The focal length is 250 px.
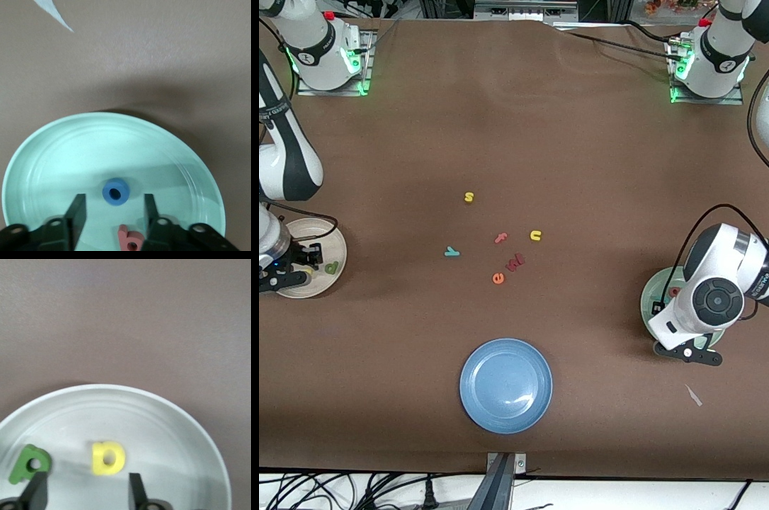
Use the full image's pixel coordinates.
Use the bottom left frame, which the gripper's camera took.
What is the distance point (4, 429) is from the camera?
0.165 metres

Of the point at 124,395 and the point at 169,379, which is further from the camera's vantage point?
the point at 169,379

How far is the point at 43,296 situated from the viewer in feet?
0.597

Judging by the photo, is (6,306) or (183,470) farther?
(183,470)

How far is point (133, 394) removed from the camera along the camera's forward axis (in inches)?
7.04

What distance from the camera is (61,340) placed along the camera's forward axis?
0.612ft

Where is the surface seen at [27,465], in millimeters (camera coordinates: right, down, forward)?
(-74, 61, 182)

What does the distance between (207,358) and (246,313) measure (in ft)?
0.150

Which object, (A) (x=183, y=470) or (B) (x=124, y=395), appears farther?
(A) (x=183, y=470)

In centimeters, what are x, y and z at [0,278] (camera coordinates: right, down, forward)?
(-9.0, -7.7, 17.6)

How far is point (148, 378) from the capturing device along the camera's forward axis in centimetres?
19.8

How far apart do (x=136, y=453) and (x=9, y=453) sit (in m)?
0.097

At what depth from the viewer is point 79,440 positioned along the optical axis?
189 mm

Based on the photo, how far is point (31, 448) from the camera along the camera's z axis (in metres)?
0.181

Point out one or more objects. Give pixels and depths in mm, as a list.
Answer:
- beige plate (169, 413): 184 mm

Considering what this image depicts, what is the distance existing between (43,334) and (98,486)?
12.6cm

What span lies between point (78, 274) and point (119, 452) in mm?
135

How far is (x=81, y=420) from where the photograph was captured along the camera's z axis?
187mm
